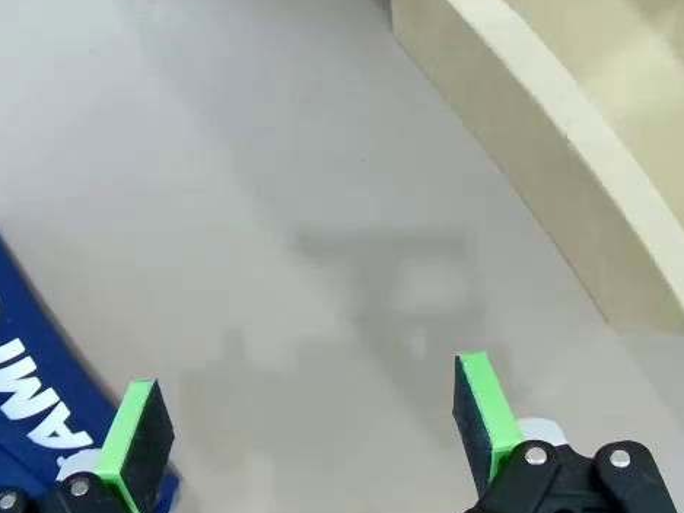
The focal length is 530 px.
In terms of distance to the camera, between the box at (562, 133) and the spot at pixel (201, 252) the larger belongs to the spot at pixel (201, 252).
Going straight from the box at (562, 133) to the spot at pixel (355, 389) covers 5.8 inches.
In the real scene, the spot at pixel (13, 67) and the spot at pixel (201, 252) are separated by 7.0 inches, point to point.
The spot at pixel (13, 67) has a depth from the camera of 10.7 inches.
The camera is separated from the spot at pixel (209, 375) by 9.9 inches.
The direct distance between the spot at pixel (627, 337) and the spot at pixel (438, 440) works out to 4.3 inches.
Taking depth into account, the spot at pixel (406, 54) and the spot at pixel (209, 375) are 7.4 inches apart.
